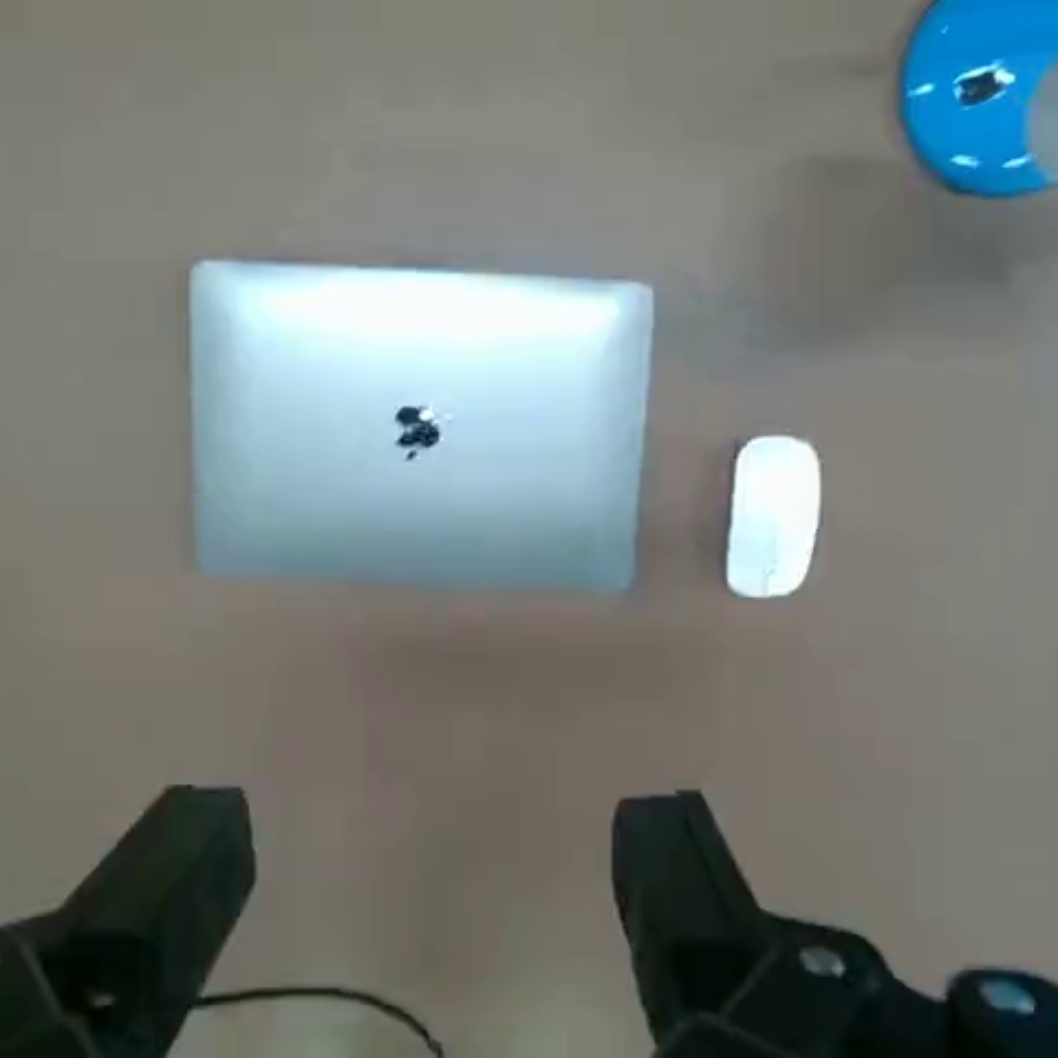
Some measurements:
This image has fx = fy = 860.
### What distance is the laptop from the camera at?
0.577 m

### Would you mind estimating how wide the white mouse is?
0.060 m

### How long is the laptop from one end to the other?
0.305 m

